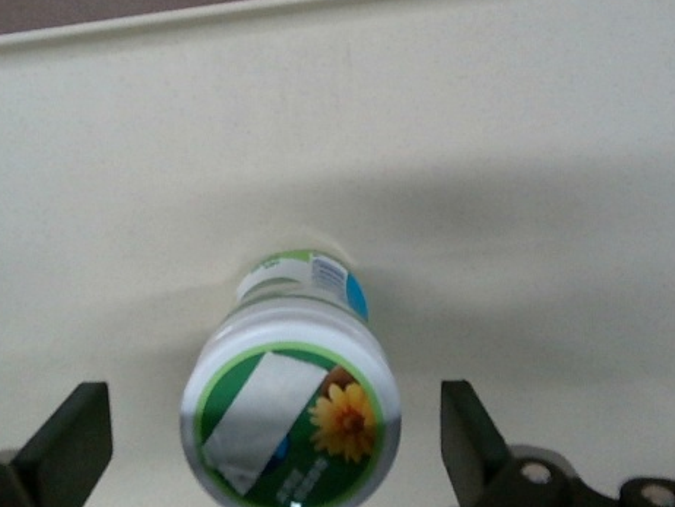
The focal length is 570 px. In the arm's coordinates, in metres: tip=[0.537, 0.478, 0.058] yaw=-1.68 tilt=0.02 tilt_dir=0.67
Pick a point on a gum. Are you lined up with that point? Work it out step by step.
Gum: at (291, 444)
Spot straight below the gripper: (278, 385)
Error right in the picture ≈ 0.005 m
Error up in the picture ≈ -0.007 m
Picture right, in the arm's axes = (cos(yaw), sin(yaw)) = (cos(-1.68), sin(-1.68)) = (-0.109, -0.994)
Picture up, in the arm's axes = (-sin(yaw), cos(yaw)) = (0.994, -0.109)
Move = error right * picture right + error up * picture up = 0.005 * (-0.109, -0.994) + (-0.007) * (0.994, -0.109) = (-0.008, -0.004) m
Goal = tip + move = (0.537, 0.478) + (-0.008, -0.004) = (0.529, 0.474) m
Length of the move = sqrt((-0.008)^2 + (-0.004)^2) = 0.009 m
Lined up (within 0.02 m)? 0.009 < 0.02, so yes
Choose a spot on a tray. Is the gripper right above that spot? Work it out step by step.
Tray: at (541, 133)
Spot straight below the gripper: (278, 385)
Error right in the picture ≈ 0.095 m
Error up in the picture ≈ 0.067 m
Picture right, in the arm's axes = (cos(yaw), sin(yaw)) = (cos(-1.68), sin(-1.68)) = (-0.109, -0.994)
Picture up, in the arm's axes = (-sin(yaw), cos(yaw)) = (0.994, -0.109)
Move = error right * picture right + error up * picture up = 0.095 * (-0.109, -0.994) + 0.067 * (0.994, -0.109) = (0.056, -0.102) m
Goal = tip + move = (0.537, 0.478) + (0.056, -0.102) = (0.593, 0.376) m
Length of the move = sqrt(0.056^2 + (-0.102)^2) = 0.116 m
Lined up (within 0.02 m)? 0.116 >= 0.02, so no
